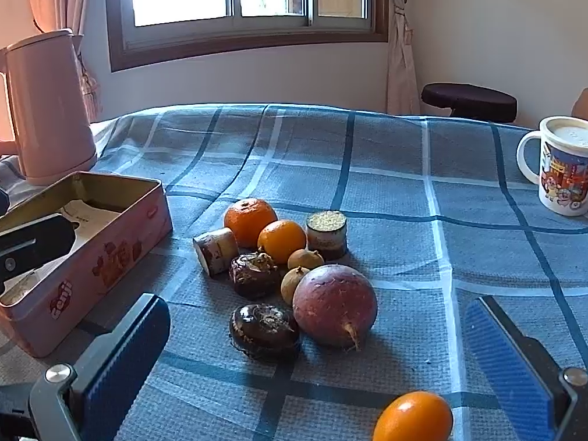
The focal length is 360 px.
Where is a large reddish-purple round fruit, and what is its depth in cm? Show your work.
Location: (332, 302)
Edge pixels: (299, 282), (370, 327)
Apparent span = √((370 - 299)² + (327 - 282)²) = 84 px
Physical span ≈ 4.9 cm
Depth = focal length × physical span / apparent span = 360 × 4.9 / 84 = 21.0 cm
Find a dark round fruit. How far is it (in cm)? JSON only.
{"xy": [264, 331], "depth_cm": 19.3}
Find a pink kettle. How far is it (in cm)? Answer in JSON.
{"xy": [54, 144], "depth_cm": 43.6}
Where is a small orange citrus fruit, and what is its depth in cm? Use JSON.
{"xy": [413, 428], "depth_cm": 13.0}
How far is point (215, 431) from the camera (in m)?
0.155
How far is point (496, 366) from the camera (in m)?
0.083
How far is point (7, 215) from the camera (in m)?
0.266
